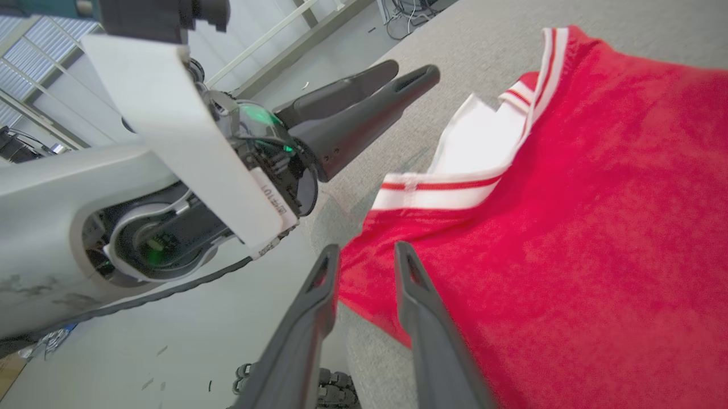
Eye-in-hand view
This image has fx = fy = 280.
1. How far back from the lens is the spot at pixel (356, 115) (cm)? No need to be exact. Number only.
13
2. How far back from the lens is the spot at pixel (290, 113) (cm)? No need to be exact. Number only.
15
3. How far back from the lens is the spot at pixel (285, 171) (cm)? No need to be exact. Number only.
12
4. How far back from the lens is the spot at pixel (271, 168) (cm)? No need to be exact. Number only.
12
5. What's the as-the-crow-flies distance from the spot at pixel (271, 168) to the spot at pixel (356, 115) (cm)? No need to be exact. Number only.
4
